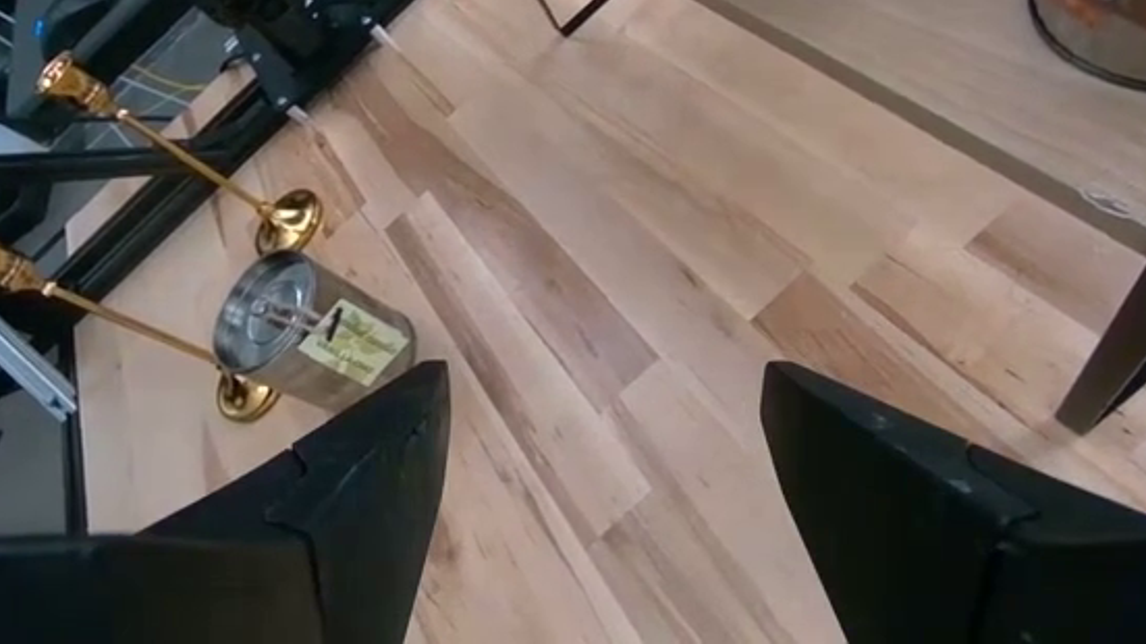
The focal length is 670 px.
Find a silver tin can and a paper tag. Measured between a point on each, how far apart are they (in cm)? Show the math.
Silver tin can: at (314, 339), depth ≈ 35.7 cm
Paper tag: at (368, 343), depth ≈ 37.4 cm
Gap in the image plane ≈ 2.4 cm
Depth gap = 37.4 - 35.7 = 1.7 cm
Distance = √(gap in the image plane² + depth gap²) = √(2.4² + 1.7²) = 2.9 cm
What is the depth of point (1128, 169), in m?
0.15
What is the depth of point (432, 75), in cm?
56.5
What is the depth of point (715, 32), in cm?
43.7
